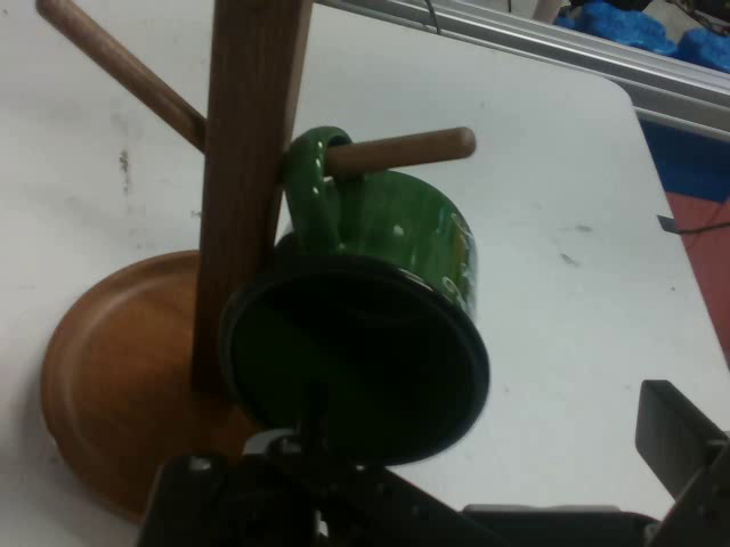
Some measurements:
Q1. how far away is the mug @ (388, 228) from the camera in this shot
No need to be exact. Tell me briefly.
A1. The mug @ (388, 228) lies at roughly 22 centimetres from the camera.

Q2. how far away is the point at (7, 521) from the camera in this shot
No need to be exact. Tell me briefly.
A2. The point at (7, 521) lies at roughly 27 centimetres from the camera.

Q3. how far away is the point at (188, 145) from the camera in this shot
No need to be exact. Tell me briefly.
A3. The point at (188, 145) lies at roughly 45 centimetres from the camera.

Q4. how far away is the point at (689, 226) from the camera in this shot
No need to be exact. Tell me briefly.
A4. The point at (689, 226) lies at roughly 107 centimetres from the camera.

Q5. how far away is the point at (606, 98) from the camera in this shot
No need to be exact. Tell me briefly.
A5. The point at (606, 98) lies at roughly 63 centimetres from the camera.

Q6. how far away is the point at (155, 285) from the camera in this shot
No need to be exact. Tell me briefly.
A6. The point at (155, 285) lies at roughly 34 centimetres from the camera.

